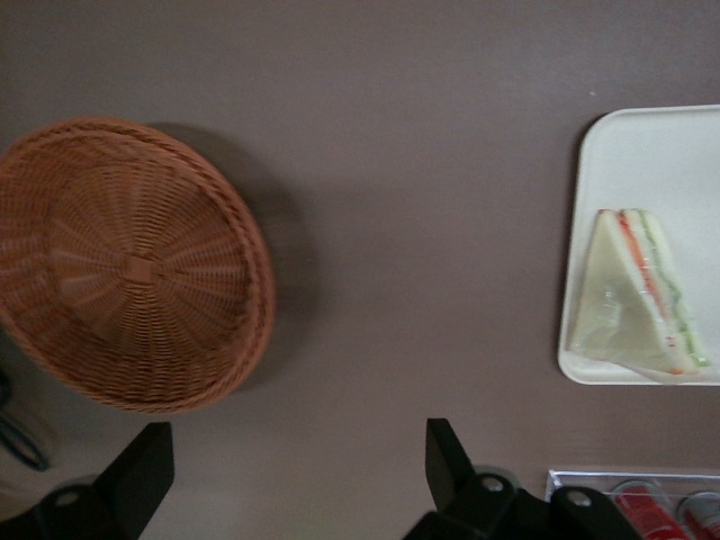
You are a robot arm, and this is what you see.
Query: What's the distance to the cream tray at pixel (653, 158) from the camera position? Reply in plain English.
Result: From the lens, the cream tray at pixel (653, 158) is about 37.9 cm away.
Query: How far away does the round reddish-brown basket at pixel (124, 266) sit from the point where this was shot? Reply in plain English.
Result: The round reddish-brown basket at pixel (124, 266) sits 44.7 cm from the camera.
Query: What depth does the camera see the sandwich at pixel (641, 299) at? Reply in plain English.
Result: The sandwich at pixel (641, 299) appears at a camera distance of 41.5 cm.
